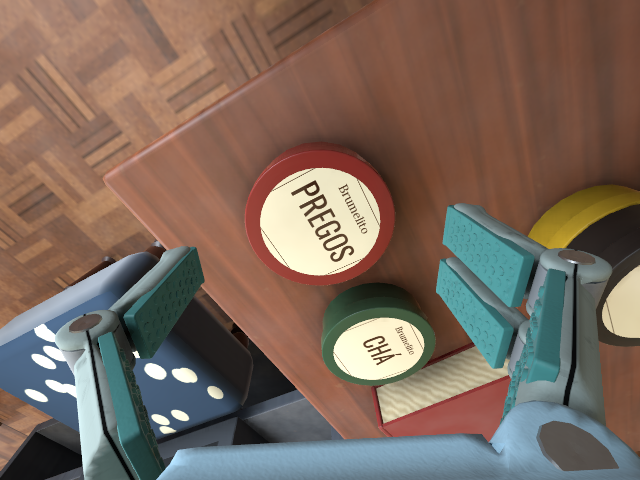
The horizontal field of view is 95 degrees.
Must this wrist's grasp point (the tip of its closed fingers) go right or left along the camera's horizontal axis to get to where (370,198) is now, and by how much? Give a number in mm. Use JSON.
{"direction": "right", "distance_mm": 26}

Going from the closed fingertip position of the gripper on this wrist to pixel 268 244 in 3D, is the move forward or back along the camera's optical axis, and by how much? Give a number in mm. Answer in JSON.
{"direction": "forward", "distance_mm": 35}

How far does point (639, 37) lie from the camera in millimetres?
146

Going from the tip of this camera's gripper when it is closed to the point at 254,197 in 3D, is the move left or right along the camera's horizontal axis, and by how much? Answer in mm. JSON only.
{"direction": "left", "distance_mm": 35}

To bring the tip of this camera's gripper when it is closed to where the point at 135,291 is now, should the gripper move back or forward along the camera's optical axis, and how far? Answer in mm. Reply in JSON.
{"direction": "back", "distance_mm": 32}

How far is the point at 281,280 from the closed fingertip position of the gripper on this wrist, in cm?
9.2

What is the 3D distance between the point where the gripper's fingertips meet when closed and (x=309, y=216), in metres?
0.04

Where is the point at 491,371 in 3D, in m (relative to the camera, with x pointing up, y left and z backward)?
(-0.104, -0.136, -0.230)

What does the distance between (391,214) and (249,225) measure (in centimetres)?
7.8

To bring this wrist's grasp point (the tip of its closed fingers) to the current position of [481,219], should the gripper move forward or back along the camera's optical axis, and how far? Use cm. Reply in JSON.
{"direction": "back", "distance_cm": 2.4}

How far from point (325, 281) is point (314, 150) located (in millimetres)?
79

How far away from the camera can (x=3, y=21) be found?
0.51 metres

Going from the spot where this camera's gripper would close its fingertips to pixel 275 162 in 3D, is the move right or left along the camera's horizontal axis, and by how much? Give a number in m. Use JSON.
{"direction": "left", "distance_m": 0.023}

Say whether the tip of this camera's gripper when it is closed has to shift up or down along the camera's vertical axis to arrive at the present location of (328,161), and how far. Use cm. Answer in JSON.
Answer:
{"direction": "up", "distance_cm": 4.8}

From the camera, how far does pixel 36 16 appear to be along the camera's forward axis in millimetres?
504

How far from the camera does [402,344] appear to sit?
209mm

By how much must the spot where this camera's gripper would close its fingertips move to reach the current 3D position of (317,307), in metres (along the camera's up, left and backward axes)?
(-0.043, 0.002, -0.099)

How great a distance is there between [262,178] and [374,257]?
78mm

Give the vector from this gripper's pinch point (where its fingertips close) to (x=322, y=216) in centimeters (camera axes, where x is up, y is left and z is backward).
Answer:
(2.2, -0.1, -2.8)

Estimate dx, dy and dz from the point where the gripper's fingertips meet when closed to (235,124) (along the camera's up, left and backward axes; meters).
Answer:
(0.074, 0.047, -0.031)
